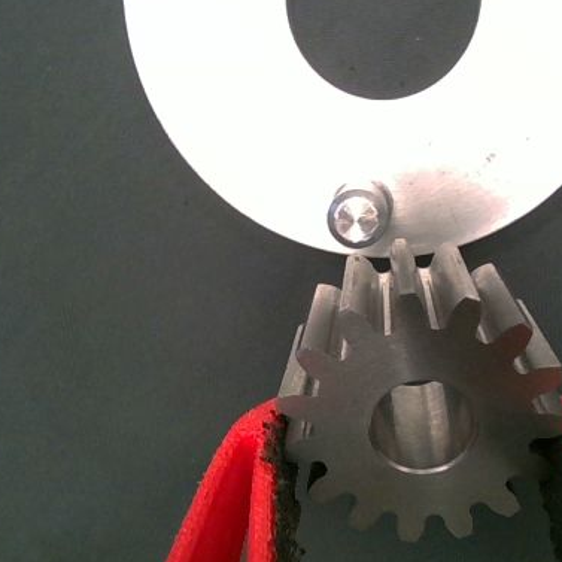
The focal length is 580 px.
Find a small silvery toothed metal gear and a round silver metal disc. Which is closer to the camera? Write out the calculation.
Small silvery toothed metal gear: pixel (424, 377), depth ≈ 7.9 cm
Round silver metal disc: pixel (470, 151), depth ≈ 15.8 cm
Compare the depths: 7.9 < 15.8
Closer to the camera: small silvery toothed metal gear
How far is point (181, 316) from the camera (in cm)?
17.8
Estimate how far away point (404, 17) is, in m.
0.15
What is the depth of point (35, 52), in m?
0.16
